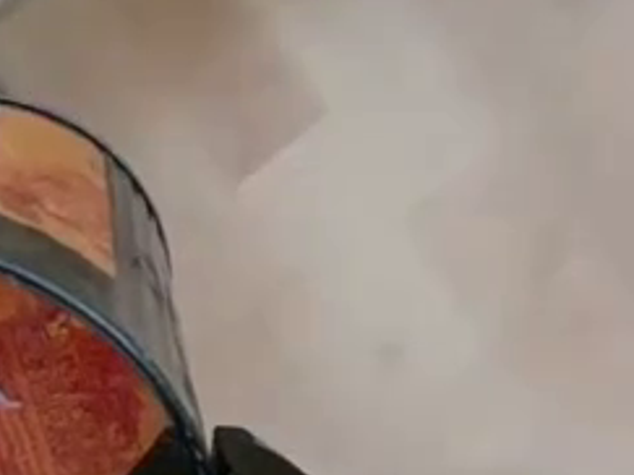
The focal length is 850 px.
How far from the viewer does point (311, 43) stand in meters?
0.357

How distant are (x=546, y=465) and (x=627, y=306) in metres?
0.070

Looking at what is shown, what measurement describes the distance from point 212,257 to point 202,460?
26.6 centimetres

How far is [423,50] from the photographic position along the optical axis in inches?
14.21

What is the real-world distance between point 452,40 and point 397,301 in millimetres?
105

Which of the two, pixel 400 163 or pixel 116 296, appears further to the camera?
pixel 400 163

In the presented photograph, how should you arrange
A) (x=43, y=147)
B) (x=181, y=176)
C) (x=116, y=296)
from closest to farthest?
(x=116, y=296), (x=43, y=147), (x=181, y=176)

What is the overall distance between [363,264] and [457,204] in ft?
0.142

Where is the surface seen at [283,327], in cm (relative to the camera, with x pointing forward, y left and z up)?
(35.6, 1.5, -3.7)

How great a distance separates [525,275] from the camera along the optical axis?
36.4cm

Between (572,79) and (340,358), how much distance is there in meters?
0.140

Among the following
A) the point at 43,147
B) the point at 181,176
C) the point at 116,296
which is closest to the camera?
the point at 116,296

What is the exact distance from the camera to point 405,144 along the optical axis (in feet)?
1.183

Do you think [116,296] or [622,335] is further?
[622,335]

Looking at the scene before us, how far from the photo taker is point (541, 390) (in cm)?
36.5

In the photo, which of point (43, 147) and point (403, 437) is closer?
point (43, 147)

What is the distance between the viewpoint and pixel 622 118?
0.368 metres

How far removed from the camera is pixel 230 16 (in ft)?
1.162

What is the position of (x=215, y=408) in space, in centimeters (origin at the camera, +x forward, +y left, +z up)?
(35.3, 4.3, -7.2)

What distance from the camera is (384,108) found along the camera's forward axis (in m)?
0.360

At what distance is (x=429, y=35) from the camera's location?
36.1 cm

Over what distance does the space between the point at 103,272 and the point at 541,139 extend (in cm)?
29.3

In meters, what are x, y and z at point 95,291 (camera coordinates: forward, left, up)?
(0.089, 0.024, -0.006)
